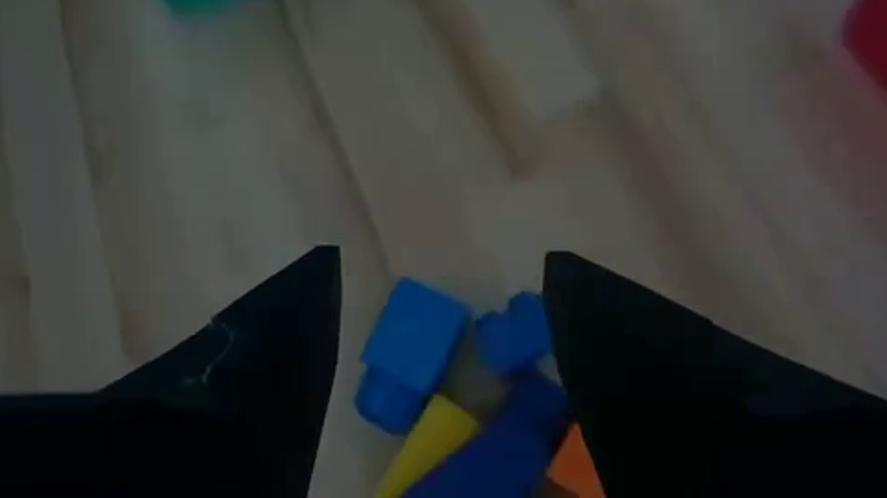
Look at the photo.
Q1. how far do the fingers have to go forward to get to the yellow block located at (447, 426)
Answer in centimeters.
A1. 9.2 centimetres

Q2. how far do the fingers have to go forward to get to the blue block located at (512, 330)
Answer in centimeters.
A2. 10.1 centimetres

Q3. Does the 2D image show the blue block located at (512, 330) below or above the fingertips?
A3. below

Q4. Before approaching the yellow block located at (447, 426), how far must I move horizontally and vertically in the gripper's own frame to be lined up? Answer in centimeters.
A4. right: 1.1 centimetres, down: 12.5 centimetres

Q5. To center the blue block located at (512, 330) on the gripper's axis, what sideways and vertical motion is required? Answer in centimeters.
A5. right: 3.6 centimetres, down: 8.6 centimetres

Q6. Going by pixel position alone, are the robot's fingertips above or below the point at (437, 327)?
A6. above

